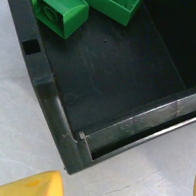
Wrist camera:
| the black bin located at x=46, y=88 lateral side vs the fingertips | Left. |
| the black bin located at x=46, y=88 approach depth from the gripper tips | 2 centimeters. |
